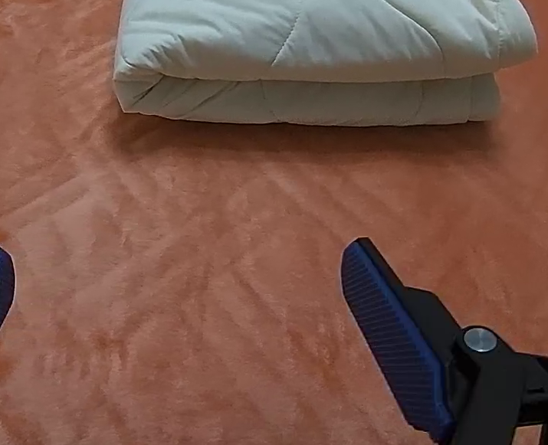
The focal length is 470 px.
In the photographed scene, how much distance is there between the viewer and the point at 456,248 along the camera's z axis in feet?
0.88

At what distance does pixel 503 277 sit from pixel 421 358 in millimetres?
204

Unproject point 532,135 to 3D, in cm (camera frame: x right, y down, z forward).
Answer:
(19.6, -5.2, 31.4)

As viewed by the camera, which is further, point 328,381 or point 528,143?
point 528,143

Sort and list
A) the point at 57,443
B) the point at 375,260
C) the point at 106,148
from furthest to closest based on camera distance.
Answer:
1. the point at 106,148
2. the point at 57,443
3. the point at 375,260

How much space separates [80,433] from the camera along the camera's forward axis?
20.2 cm

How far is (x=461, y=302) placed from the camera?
249mm

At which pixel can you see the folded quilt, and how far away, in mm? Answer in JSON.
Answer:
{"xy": [313, 1], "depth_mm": 238}

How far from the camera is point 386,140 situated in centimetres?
30.5

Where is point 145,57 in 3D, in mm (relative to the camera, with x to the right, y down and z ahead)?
(-69, -89, 241)

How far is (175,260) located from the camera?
252 millimetres

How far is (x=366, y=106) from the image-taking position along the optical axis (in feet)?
0.94

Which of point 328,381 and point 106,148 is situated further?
point 106,148

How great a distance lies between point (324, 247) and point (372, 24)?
124mm

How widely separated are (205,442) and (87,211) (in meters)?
0.15

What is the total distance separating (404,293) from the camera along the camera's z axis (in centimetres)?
10.2

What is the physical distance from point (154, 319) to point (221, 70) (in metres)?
0.14

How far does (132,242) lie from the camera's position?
25.6 cm
